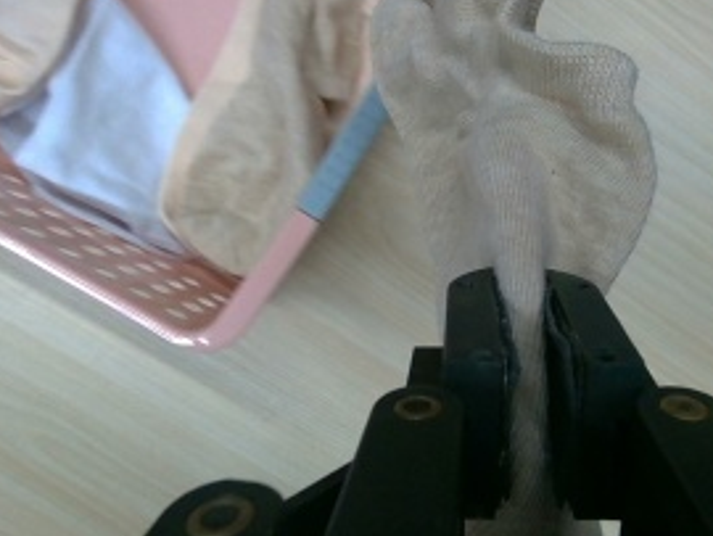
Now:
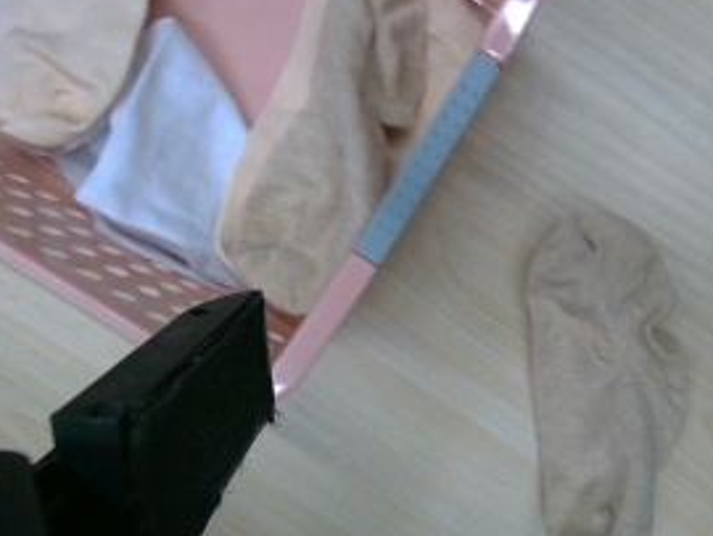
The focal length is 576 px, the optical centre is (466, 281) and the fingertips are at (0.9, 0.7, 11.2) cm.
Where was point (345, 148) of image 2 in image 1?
[286, 118]
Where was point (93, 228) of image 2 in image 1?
[31, 193]
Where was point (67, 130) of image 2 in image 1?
[2, 94]
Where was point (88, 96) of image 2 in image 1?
[23, 62]
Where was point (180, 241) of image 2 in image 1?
[123, 206]
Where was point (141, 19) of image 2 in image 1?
out of view
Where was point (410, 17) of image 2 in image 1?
out of view
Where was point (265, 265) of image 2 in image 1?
[208, 229]
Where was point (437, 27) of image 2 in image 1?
[371, 8]
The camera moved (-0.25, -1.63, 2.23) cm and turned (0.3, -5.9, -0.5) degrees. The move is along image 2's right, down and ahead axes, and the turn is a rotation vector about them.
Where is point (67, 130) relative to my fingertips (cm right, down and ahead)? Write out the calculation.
Same point in image 1: (2, 94)
Lens distortion: small
With the camera's turn undone = (2, 94) rotated by (-0.3, 5.9, 0.5) degrees = (95, 107)
Disparity in x = 95 - 67 = 28 px
Pixels from centre = 95 - 466 = -371 px
Depth = (focal length · move right - pixels from centre · move ahead) / disparity = (576 · (-0.25) - (-371) · 2.23) / 28 = (-144 - (-827.33)) / 28 = 683.33 / 28 = 24.4 cm
Right of the camera ≈ -17.1 cm
Down from the camera ≈ -6.5 cm
From the fingertips = (right, down, depth) - fingertips = (-17.1, -6.5, 24.4) - (0.9, 0.7, 11.2) = (-18.0, -7.2, 13.2) cm
Would closing now pinch that exact spot? no
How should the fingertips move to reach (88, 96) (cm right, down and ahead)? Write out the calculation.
Same point in image 1: (23, 62)
Lens distortion: small
With the camera's turn undone = (23, 62) rotated by (-0.3, 5.9, 0.5) degrees = (113, 77)
Disparity in x = 113 - 88 = 25 px
Pixels from centre = 113 - 466 = -353 px
Depth = (focal length · move right - pixels from centre · move ahead) / disparity = (576 · (-0.25) - (-353) · 2.23) / 25 = (-144 - (-787.19)) / 25 = 643.19 / 25 = 25.7 cm
Right of the camera ≈ -17.1 cm
Down from the camera ≈ -8.4 cm
From the fingertips = (right, down, depth) - fingertips = (-17.1, -8.4, 25.7) - (0.9, 0.7, 11.2) = (-18.0, -9.1, 14.5) cm
Would closing now pinch that exact spot? no
